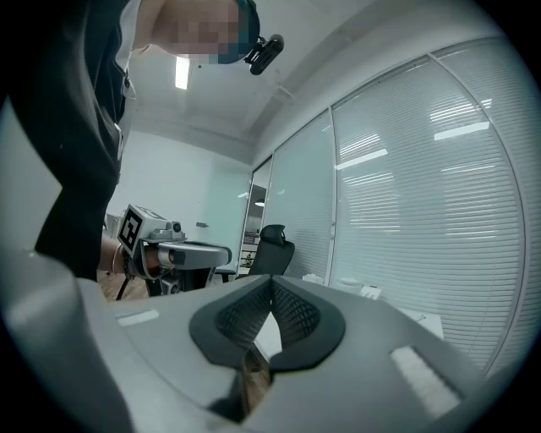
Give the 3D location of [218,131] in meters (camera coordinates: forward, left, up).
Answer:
(2.467, 1.228, 1.840)

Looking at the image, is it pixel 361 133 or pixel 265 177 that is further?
pixel 265 177

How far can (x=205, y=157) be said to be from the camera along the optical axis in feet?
7.554

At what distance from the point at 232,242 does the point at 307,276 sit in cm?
201.4

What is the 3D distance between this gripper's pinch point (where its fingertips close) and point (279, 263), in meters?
0.894

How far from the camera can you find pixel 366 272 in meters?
0.593

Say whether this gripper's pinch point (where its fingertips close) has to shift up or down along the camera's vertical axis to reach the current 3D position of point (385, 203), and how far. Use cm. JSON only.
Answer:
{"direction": "up", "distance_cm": 11.0}

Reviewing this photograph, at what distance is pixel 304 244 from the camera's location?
3.445 ft

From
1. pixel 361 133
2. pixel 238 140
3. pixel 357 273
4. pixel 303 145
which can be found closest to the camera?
pixel 357 273

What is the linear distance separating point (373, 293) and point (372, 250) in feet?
0.776

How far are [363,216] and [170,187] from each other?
2.774m

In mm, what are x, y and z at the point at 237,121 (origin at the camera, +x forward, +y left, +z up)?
(2521, 809, 2113)

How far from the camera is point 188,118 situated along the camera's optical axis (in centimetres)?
213.5

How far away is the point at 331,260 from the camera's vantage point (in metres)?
0.788

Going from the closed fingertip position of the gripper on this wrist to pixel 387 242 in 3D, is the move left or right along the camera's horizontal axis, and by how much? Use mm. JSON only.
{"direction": "right", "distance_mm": 614}

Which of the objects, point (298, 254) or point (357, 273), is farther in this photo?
point (298, 254)

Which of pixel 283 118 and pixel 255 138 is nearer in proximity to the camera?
pixel 283 118

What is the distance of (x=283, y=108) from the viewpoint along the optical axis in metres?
2.048

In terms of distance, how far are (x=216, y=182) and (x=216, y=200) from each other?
0.359 meters

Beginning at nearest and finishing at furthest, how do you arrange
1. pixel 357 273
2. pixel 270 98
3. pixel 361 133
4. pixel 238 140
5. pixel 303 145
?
pixel 357 273
pixel 361 133
pixel 303 145
pixel 270 98
pixel 238 140

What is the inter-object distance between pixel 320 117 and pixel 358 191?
100.9 centimetres

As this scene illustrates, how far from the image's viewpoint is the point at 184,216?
2043 millimetres

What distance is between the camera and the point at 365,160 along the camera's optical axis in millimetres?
726

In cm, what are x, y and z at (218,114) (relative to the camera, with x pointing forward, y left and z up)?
(231.9, 122.1, 220.7)

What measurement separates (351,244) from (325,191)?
45.4 cm

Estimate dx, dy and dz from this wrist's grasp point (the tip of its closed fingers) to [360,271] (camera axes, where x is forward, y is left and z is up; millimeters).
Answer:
(518, -514, -287)

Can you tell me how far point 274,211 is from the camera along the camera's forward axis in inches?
62.92
